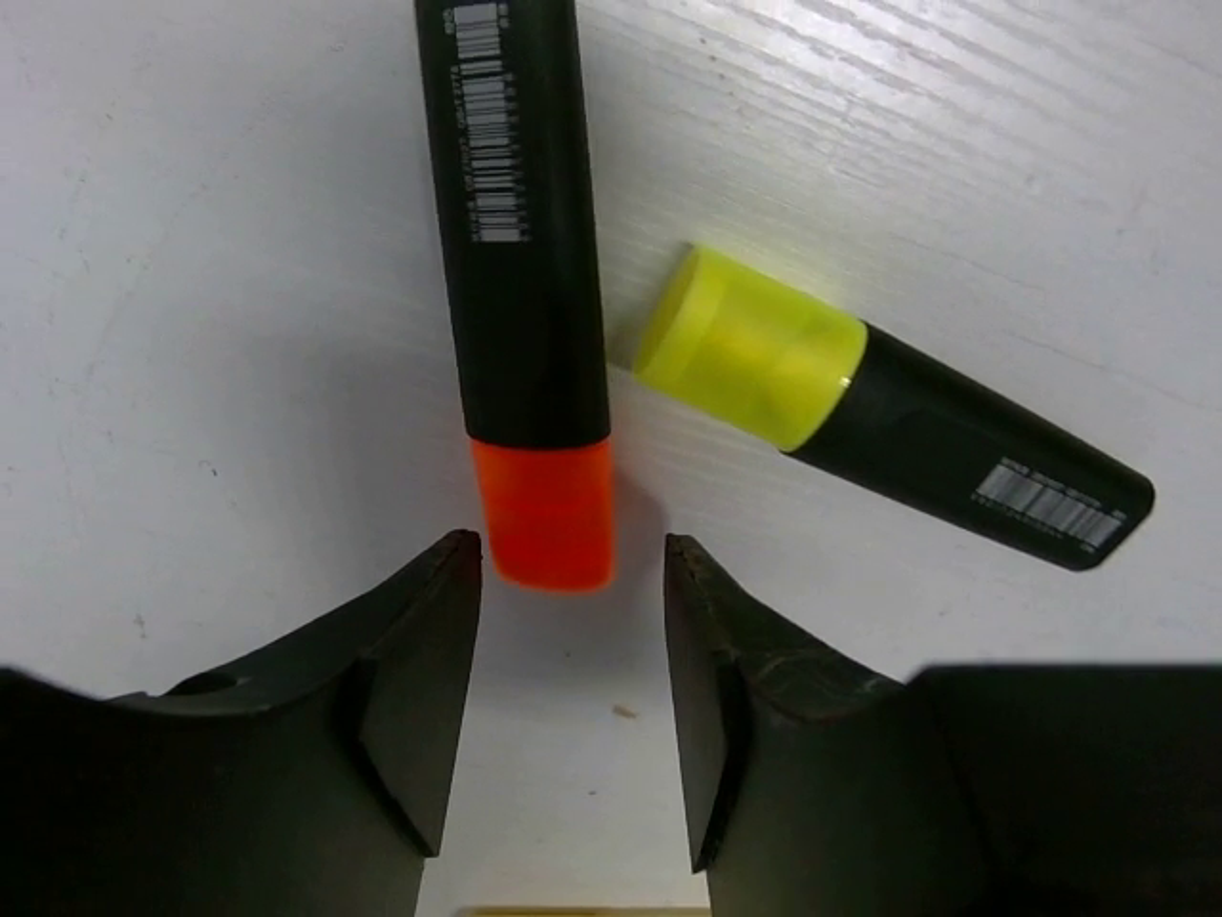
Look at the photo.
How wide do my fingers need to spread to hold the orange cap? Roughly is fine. ~1 inch.
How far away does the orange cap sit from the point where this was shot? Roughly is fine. ~5 inches.
